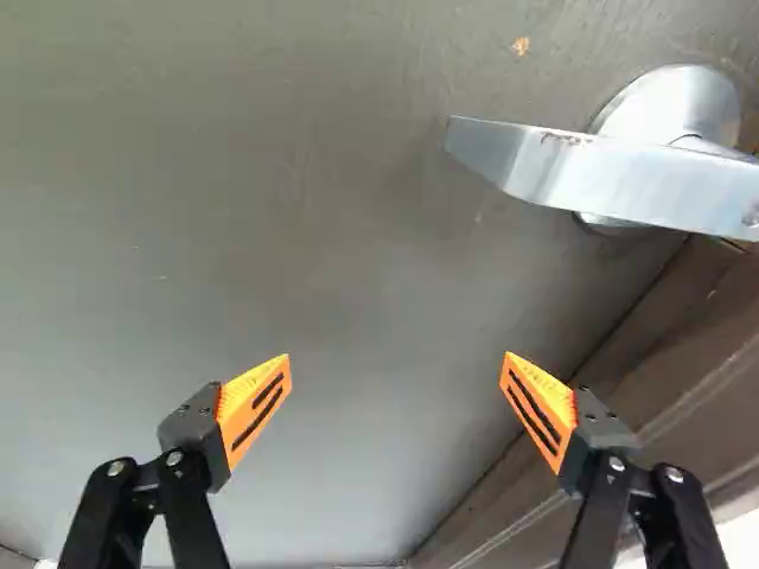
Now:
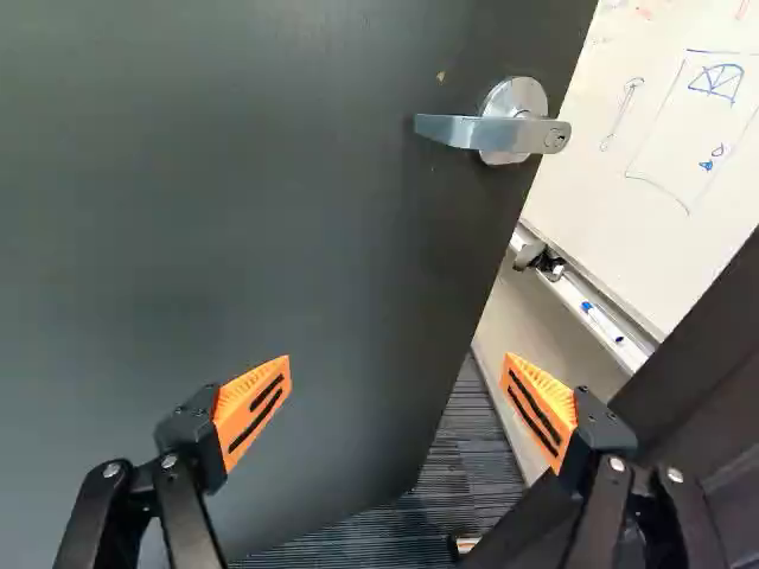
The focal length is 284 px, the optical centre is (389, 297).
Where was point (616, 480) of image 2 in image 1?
on the gripper
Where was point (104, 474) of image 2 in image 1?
on the gripper
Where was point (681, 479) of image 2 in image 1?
on the gripper
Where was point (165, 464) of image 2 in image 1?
on the gripper
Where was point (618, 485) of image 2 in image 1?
on the gripper
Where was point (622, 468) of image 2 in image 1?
on the gripper
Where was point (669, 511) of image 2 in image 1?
on the gripper
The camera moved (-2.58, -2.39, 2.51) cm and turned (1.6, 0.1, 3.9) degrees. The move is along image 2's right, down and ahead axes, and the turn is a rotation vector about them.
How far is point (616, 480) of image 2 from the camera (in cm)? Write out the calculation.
Same point in image 1: it moves with the camera, so can't triangulate
Depth ≈ 9.8 cm
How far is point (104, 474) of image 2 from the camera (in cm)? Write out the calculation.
Same point in image 1: it moves with the camera, so can't triangulate
Depth ≈ 9.5 cm
